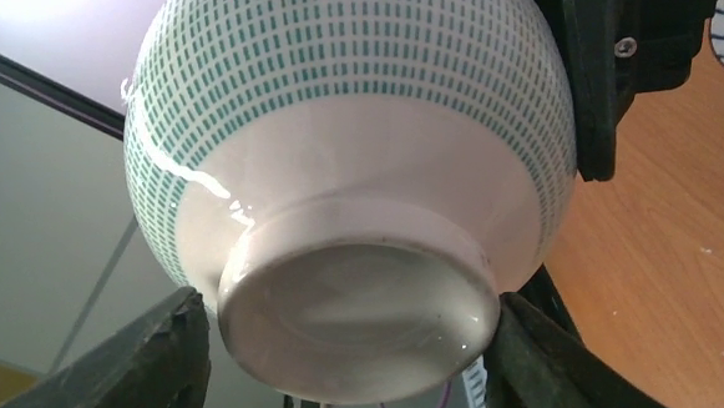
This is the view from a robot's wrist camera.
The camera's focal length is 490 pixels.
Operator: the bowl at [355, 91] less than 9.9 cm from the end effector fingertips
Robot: yes
